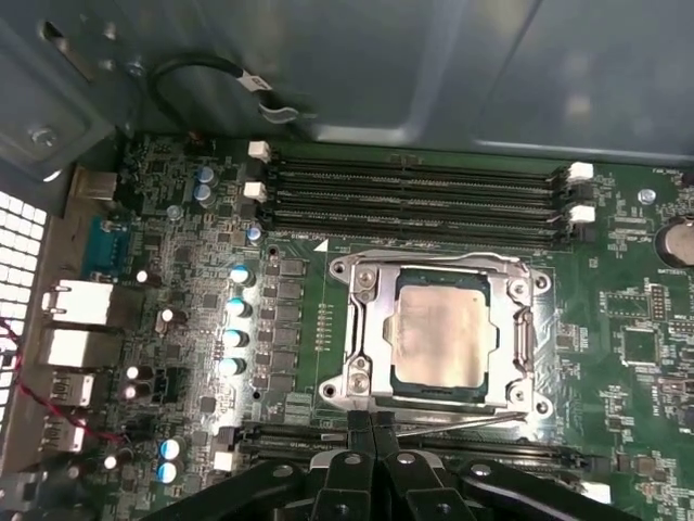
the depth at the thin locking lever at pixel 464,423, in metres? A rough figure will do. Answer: 0.19 metres
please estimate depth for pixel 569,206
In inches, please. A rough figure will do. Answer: 8 inches
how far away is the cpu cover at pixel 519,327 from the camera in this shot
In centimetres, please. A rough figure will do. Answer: 19 centimetres
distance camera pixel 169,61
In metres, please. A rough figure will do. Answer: 0.16 metres
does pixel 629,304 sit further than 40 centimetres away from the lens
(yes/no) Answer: no
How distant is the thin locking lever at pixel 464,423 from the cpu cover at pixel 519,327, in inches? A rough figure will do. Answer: 2 inches
